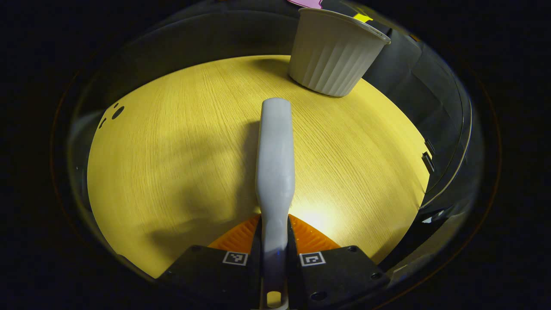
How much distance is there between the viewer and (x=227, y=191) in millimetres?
140

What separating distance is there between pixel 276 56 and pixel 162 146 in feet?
1.436

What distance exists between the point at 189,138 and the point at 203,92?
0.119 m

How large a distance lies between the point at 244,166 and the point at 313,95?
0.695ft

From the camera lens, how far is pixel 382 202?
0.157m

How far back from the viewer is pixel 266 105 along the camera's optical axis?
0.144 meters

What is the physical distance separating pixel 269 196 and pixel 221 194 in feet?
0.200

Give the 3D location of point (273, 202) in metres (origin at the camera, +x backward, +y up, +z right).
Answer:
(-0.107, -0.041, -0.001)

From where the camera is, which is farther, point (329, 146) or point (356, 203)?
point (329, 146)

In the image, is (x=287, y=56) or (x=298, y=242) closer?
(x=298, y=242)

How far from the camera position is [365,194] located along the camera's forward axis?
16.0cm

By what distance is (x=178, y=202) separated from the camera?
0.123 m

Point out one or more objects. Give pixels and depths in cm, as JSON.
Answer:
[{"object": "table", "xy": [172, 164], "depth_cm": 14.1}, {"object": "broom", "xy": [275, 159], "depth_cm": 12.1}]

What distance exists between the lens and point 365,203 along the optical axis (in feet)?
0.503

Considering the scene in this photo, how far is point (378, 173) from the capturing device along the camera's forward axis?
0.591 feet

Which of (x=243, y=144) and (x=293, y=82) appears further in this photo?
(x=293, y=82)

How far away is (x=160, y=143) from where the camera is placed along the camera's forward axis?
0.149 metres

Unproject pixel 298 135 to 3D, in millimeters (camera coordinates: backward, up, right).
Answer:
(-188, 35, 34)
